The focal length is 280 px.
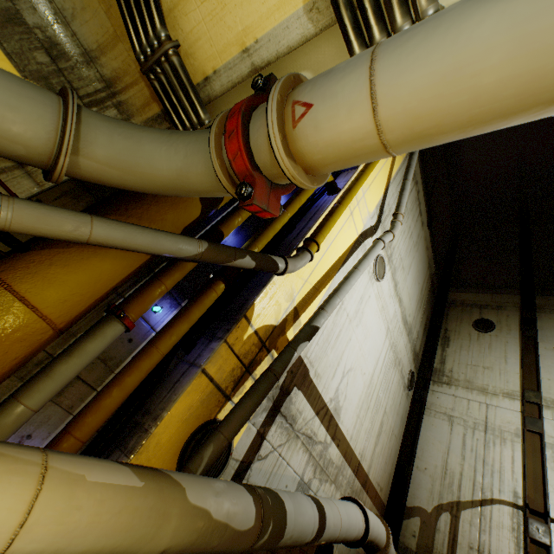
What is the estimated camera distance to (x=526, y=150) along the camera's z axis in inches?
909

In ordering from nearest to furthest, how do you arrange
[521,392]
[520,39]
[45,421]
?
1. [520,39]
2. [45,421]
3. [521,392]

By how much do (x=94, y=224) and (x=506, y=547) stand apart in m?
12.1

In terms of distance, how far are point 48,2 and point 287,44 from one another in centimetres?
208

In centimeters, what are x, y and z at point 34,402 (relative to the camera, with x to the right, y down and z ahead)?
(-198, 102, 226)

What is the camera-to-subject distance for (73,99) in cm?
177

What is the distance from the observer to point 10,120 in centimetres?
159

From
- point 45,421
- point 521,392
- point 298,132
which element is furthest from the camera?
point 521,392

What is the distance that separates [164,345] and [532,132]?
31598mm

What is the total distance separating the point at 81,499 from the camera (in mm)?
1479

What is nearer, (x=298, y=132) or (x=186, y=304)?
(x=298, y=132)

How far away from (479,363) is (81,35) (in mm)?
14646

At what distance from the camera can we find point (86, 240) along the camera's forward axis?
2191 millimetres

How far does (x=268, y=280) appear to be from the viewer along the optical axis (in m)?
4.44

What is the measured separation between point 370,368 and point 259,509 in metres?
5.97

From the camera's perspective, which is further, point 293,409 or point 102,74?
point 293,409

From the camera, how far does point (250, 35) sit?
1.81 m

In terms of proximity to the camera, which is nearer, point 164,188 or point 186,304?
point 164,188

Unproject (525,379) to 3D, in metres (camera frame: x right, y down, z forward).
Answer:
(9.21, 3.81, 10.29)

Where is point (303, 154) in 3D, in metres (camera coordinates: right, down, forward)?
(0.15, -0.68, 1.55)

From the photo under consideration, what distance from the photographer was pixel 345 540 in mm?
3998

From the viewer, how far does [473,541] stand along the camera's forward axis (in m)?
7.79

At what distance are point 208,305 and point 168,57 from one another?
2520 millimetres
